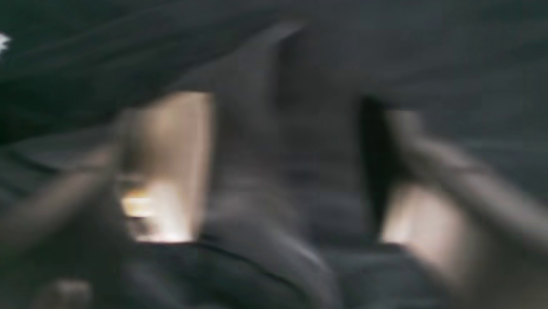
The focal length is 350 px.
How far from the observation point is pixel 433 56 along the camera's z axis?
132 mm

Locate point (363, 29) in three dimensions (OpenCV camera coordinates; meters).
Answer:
(0.036, -0.050, 0.135)

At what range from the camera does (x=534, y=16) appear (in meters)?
0.124

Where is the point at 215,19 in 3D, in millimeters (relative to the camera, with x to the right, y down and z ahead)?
(-25, -57, 144)

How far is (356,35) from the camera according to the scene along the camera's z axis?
13.6 cm

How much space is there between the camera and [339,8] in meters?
0.136

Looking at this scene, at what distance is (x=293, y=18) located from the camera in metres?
0.139

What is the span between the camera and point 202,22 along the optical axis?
14.5 cm

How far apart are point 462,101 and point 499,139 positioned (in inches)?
0.78

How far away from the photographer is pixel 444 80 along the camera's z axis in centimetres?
13.2

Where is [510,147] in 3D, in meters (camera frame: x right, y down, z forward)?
(0.090, -0.003, 0.130)

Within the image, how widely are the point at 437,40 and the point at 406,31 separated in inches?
0.47

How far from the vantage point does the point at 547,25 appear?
124mm

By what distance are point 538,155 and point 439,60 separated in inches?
2.00

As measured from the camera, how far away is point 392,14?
0.133 m
